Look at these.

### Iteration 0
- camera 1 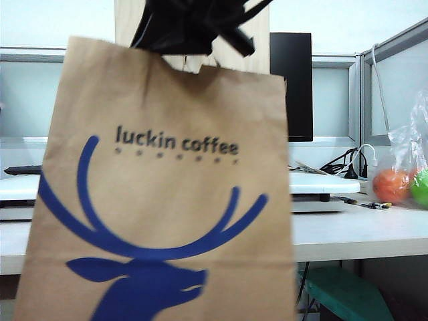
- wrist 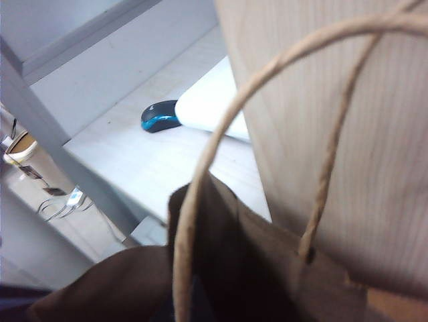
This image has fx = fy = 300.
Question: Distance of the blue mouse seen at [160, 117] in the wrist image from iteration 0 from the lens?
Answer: 53.5 centimeters.


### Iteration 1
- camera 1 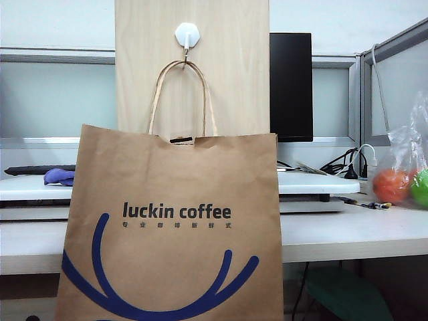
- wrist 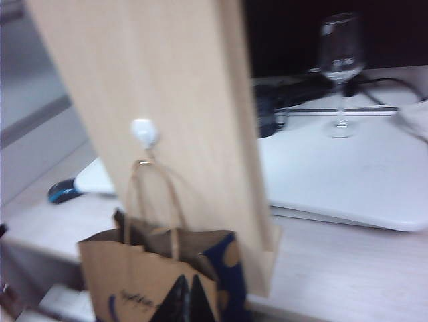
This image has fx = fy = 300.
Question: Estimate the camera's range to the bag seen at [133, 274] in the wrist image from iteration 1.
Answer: 39.5 centimeters.

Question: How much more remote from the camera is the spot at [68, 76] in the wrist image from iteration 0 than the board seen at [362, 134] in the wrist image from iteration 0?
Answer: 47.6 centimeters.

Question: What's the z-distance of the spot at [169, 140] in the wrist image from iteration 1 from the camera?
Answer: 33.5 centimeters.

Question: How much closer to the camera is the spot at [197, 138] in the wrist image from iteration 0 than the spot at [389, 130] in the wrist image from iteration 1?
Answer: 9.2 centimeters.

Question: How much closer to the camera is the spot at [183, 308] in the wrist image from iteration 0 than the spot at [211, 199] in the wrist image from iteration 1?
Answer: 27.9 centimeters.

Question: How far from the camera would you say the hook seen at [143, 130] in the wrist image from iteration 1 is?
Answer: 33.5 centimeters.

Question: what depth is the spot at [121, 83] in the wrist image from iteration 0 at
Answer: 66.4 centimeters.

